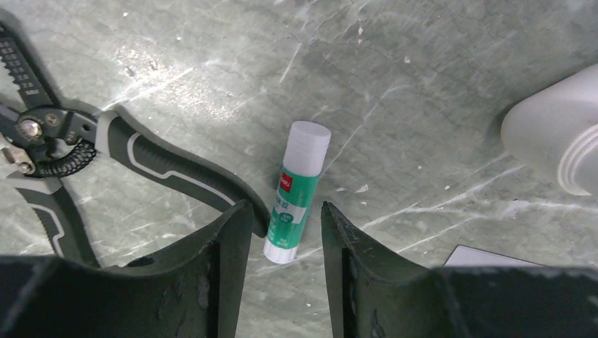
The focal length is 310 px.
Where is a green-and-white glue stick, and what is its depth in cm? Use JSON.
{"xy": [308, 142], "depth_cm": 14.4}
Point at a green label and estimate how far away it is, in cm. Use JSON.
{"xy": [295, 190], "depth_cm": 15.4}
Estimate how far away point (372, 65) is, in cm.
14.5
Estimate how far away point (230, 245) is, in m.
0.101
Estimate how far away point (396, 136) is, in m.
0.162
